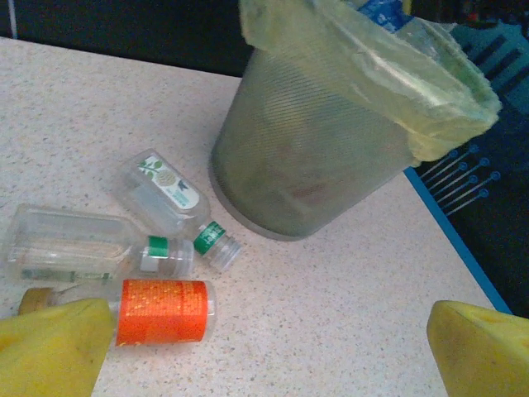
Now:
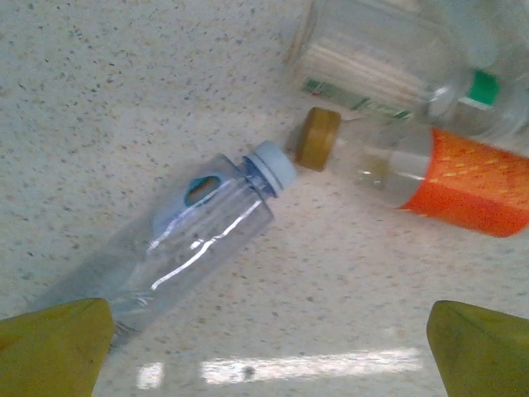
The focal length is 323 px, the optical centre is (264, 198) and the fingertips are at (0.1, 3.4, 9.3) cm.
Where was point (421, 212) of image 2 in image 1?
[134, 342]
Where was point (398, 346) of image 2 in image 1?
out of view
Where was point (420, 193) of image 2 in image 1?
[121, 326]
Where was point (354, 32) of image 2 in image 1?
[50, 232]
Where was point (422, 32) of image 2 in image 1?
[104, 223]
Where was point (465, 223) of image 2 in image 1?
[168, 338]
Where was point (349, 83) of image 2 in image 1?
[54, 265]
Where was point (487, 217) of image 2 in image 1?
[179, 328]
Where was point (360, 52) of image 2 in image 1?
[58, 243]
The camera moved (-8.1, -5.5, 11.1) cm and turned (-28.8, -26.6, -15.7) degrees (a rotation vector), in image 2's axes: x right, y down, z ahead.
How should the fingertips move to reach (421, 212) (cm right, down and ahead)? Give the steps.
Match in image 1: (134, 342)
Lens distortion: small
Without the rotation = (134, 342) rotated by (28.8, 26.6, 15.7) degrees = (287, 151)
Disparity in x = 287 - 421 = -134 px
Pixels from centre = 287 - 264 = 23 px
Depth = (focal length × move right - pixels from centre × move ahead) / disparity = (323 × (-8.1) - 23 × 11.1) / (-134) = (-2616.3 - 255.3) / (-134) = -2871.6 / (-134) = 21.4 cm
Right of the camera ≈ 10.6 cm
Down from the camera ≈ 1.0 cm
Offset = (right, down, depth) - fingertips = (10.6, 1.0, 21.4) - (0.1, 3.4, 9.3) = (10.5, -2.4, 12.1) cm
Between the fingers? no
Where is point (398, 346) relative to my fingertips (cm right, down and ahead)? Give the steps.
Match in image 1: out of view, so can't triangulate
Depth ≈ 24.3 cm
Right of the camera ≈ 10.2 cm
Down from the camera ≈ 11.3 cm
Offset = (right, down, depth) - fingertips = (10.2, 11.3, 24.3) - (0.1, 3.4, 9.3) = (10.1, 7.9, 15.0) cm
Between the fingers? no
